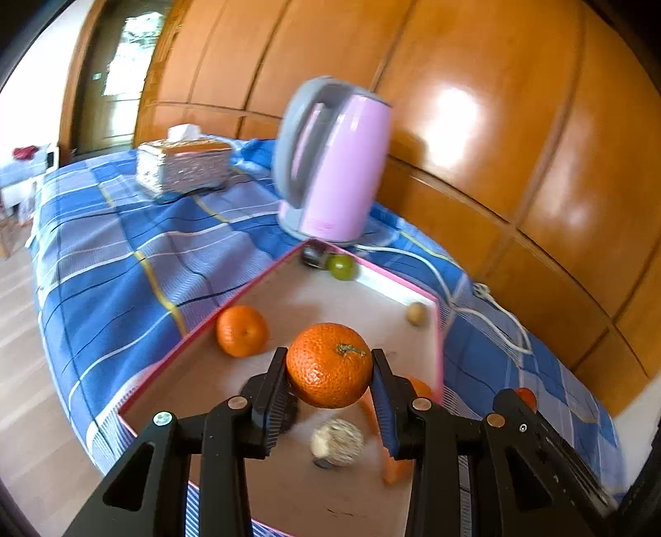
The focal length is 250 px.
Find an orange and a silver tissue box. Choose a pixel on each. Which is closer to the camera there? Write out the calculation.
Orange: at (329, 360), depth ≈ 9.4 cm
Silver tissue box: at (184, 166), depth ≈ 34.9 cm
Compare the depths: 9.4 < 34.9
Closer to the camera: orange
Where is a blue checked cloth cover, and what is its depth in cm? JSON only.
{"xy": [129, 271], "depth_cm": 20.4}
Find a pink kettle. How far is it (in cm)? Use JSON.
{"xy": [334, 135], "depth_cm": 28.8}
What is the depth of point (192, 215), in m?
0.348
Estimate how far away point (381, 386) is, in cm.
8.8
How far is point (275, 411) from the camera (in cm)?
7.8
